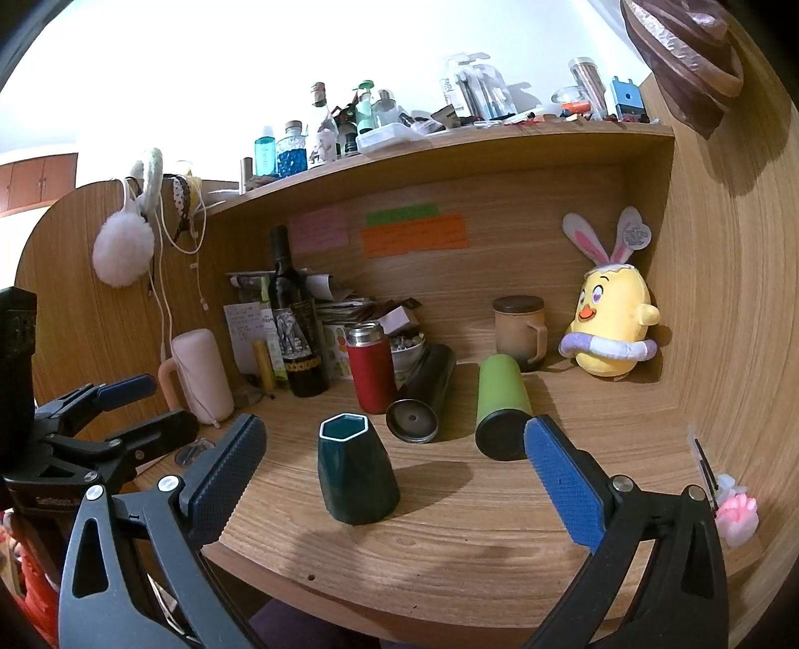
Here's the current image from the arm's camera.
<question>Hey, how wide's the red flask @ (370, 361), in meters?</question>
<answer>About 0.058 meters.</answer>
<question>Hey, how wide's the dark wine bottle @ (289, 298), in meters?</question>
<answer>About 0.068 meters.</answer>
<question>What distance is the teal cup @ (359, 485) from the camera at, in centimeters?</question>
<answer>About 23.4 centimeters.</answer>
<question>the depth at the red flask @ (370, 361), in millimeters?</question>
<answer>About 414 millimeters.</answer>
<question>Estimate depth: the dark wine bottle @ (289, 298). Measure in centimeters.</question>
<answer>About 47.9 centimeters.</answer>
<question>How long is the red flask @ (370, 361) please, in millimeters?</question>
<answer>About 133 millimeters.</answer>
